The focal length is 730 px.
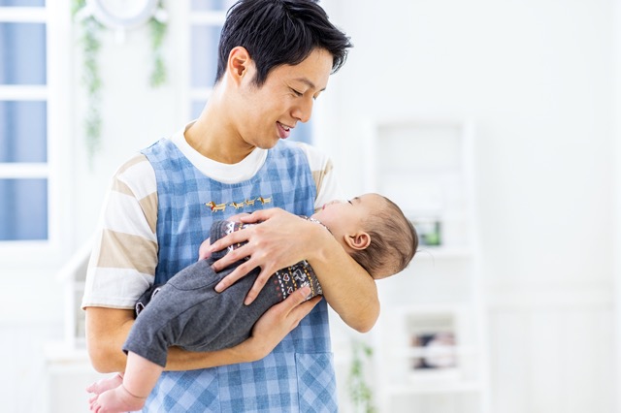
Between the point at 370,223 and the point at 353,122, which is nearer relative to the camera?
the point at 370,223

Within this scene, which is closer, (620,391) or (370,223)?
(370,223)

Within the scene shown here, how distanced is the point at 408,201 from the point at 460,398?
40.0 inches

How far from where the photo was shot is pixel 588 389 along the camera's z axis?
3656 millimetres

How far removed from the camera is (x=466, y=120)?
11.4 ft

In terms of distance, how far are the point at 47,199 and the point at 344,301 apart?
8.00 feet

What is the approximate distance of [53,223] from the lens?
11.0 ft

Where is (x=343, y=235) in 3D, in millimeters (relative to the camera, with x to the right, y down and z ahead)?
(71, 62, 1581)

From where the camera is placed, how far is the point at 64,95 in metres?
3.34

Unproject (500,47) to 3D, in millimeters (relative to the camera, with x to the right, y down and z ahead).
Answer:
(943, -789, 3611)

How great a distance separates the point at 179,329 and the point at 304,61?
565 mm

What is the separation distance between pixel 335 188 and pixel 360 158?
188 cm

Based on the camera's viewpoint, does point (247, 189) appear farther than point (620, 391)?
No

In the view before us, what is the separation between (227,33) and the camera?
1477mm

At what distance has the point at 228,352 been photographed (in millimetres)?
1365

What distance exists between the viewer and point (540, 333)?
3.62 m

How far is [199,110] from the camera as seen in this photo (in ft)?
11.5

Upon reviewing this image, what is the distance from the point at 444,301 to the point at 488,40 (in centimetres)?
131

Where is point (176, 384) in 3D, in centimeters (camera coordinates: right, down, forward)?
(-26, 35, 143)

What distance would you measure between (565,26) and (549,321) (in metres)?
1.48

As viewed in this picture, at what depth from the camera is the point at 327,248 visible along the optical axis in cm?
139
